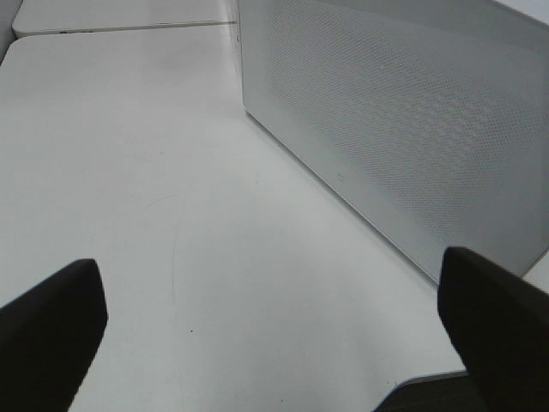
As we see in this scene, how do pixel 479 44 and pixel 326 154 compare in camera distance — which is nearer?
pixel 479 44

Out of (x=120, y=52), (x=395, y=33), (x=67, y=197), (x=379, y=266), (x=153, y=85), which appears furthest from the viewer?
(x=120, y=52)

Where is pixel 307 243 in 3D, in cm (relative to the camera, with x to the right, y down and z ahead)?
(3.4, 5.6, 42.2)

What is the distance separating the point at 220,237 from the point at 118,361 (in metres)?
0.140

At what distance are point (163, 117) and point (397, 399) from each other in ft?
1.327

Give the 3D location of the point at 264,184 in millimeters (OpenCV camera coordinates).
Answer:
(-9, -4, 471)

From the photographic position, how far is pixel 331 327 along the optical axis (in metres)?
0.368

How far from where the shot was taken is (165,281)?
39.4cm

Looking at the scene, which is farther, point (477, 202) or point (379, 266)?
point (379, 266)

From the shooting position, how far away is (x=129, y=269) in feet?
1.316

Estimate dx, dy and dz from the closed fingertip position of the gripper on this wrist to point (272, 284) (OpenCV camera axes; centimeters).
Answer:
(-0.1, 5.9, 27.2)

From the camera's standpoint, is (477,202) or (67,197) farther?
(67,197)

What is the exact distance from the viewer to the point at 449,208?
32.6 centimetres

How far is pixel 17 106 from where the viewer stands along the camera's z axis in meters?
0.549

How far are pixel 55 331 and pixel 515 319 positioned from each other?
0.100 meters

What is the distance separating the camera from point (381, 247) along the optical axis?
1.378ft

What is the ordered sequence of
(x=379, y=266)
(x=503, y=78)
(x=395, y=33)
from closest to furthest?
1. (x=503, y=78)
2. (x=395, y=33)
3. (x=379, y=266)

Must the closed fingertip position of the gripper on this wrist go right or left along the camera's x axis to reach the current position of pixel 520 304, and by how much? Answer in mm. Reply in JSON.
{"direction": "right", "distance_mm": 51}

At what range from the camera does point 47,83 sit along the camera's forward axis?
1.908 ft

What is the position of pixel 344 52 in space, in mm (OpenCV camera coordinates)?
(58, -109, 343)

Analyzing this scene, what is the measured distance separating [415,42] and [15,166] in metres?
0.440

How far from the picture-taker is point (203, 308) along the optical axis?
1.236 ft

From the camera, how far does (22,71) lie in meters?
0.598

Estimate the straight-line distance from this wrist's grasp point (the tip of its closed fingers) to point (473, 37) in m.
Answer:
0.208

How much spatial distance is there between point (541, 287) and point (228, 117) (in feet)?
1.261

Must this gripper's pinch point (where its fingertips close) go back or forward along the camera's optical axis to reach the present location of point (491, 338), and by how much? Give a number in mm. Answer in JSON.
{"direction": "back", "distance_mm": 23}

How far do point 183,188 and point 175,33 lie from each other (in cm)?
32.2
